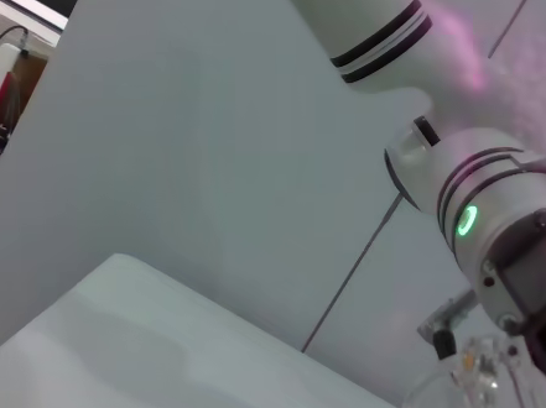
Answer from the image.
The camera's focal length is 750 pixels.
How far are pixel (280, 359) and pixel (160, 293) from each other?
[A] 12.4 cm [B] 22.2 cm
A
Pixel (346, 155) vs pixel (146, 359): how much deeper into the scene is the first?
[A] 19.5 cm [B] 9.7 cm
A
Depth of pixel (209, 304) from the viewer?
[A] 144.7 cm [B] 70.8 cm
B
Need the closer of pixel (32, 6) and pixel (35, 53) to the camera.
[A] pixel (35, 53) [B] pixel (32, 6)
A
So how far away from us is pixel (280, 359) in this picture?
[A] 174.5 cm [B] 108.6 cm [C] 280.3 cm [D] 67.6 cm
D
Tell me the distance from the viewpoint to pixel (160, 293).
[A] 65.6 cm [B] 44.4 cm
A
